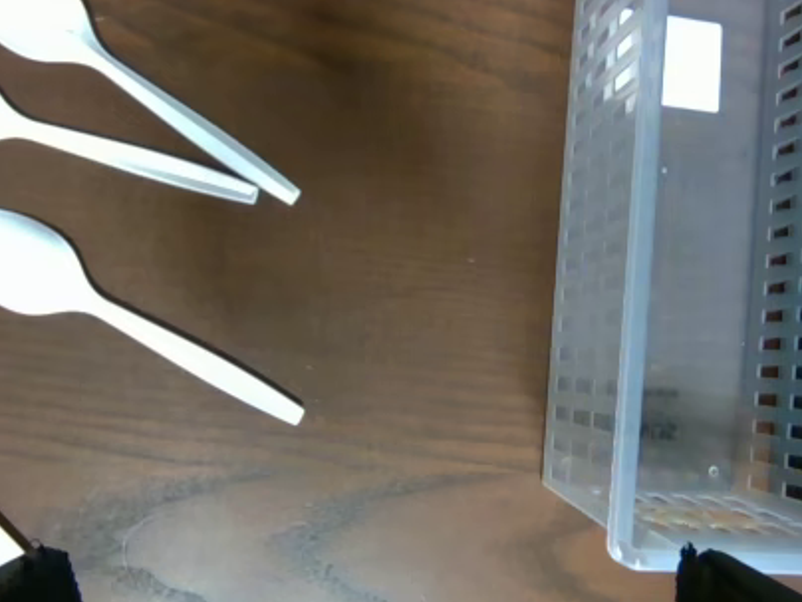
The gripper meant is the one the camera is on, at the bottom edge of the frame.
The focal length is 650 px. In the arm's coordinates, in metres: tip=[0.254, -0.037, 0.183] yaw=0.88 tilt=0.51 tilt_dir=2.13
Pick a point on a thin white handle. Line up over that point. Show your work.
Thin white handle: at (169, 344)
Going straight down, the gripper lands at: (290, 444)
Offset right in the image ≈ -0.053 m
Offset up in the image ≈ 0.043 m
Image right, in the arm's axes = (cos(yaw), sin(yaw)) = (cos(0.88), sin(0.88)) = (0.637, 0.771)
Image up, in the arm's axes = (-sin(yaw), cos(yaw)) = (-0.771, 0.637)
Move = offset right · image right + offset up · image up = -0.053 · (0.637, 0.771) + 0.043 · (-0.771, 0.637) = (-0.067, -0.013) m
New position = tip + move = (0.254, -0.037) + (-0.067, -0.013) = (0.187, -0.050) m
Distance to move = √((-0.067)² + (-0.013)²) = 0.068 m
Lined up already (within 0.02 m)? 0.068 ≥ 0.02, so no
